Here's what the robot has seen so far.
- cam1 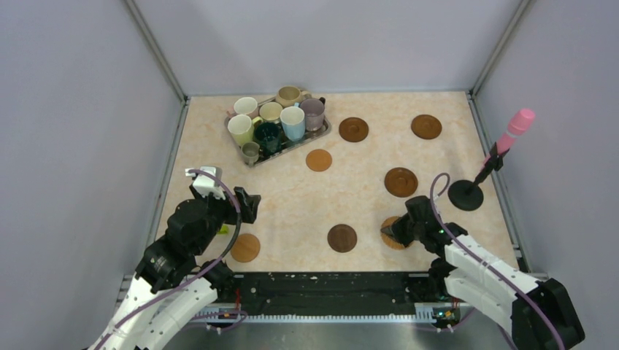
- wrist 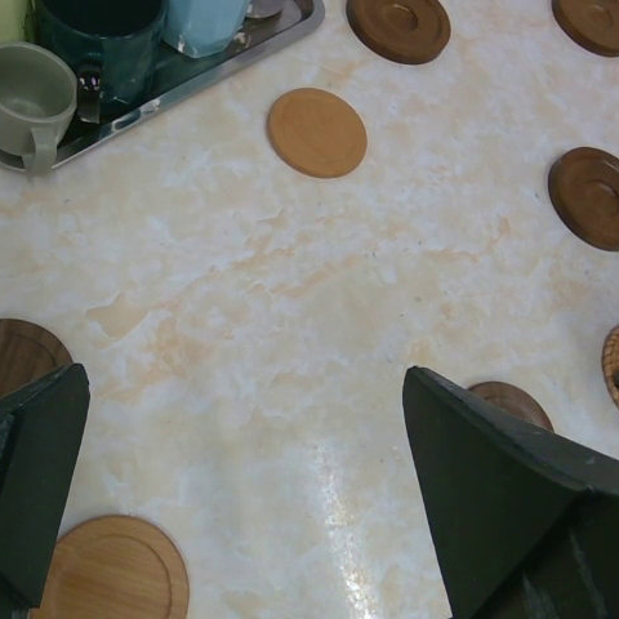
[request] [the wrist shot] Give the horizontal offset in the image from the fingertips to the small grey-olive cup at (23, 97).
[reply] Best guess: 6.2 in left.
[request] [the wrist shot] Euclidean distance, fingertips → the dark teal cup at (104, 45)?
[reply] The fingertips are 12.0 in from the dark teal cup at (104, 45).
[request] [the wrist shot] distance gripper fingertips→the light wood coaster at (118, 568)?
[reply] 9.3 in from the fingertips.
